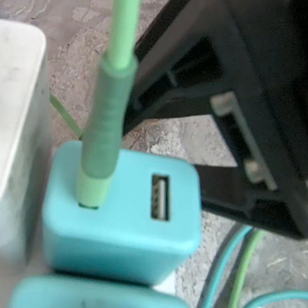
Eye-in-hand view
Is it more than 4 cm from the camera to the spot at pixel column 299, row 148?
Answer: yes
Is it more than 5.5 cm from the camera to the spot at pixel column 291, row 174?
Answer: yes
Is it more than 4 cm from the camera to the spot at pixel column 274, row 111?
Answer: yes
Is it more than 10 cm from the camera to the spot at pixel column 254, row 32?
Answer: no
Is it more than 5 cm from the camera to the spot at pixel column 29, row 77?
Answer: yes
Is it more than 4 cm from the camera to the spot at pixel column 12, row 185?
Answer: yes
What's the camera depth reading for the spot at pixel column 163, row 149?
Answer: 17.9 cm
